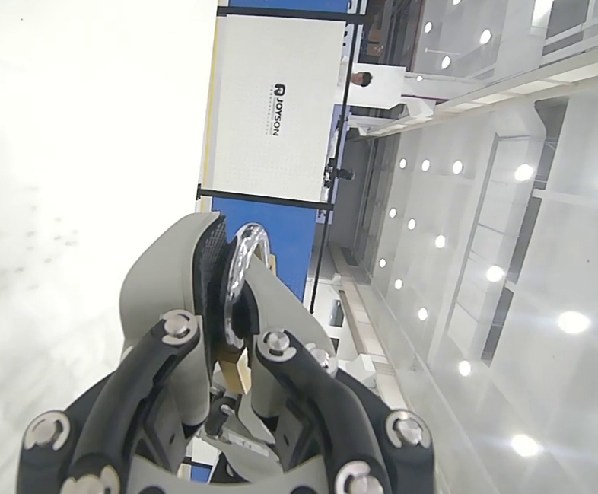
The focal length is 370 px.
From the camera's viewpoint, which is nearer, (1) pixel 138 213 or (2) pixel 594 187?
(1) pixel 138 213

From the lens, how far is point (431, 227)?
11031 mm

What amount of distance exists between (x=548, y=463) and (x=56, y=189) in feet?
29.81

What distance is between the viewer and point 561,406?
23.188 feet

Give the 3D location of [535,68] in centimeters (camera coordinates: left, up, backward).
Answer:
(-519.2, 392.5, -861.3)

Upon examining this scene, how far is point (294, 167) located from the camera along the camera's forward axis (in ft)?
9.90

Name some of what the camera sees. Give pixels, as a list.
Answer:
- silver shackle [246, 259]

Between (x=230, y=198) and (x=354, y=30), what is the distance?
5.150 feet

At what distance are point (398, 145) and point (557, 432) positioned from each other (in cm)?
854.1

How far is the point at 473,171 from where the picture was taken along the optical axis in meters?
10.28

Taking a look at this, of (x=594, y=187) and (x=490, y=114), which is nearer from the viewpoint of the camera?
(x=594, y=187)

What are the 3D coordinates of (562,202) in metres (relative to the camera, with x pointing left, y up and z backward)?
(-5.369, 0.899, -8.144)

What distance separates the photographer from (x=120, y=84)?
0.30 m

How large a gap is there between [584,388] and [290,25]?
7.65 m

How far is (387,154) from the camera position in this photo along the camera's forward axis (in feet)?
39.05

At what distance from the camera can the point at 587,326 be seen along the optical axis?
7.07m

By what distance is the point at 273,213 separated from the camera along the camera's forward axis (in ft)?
10.32

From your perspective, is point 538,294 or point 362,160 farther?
point 362,160
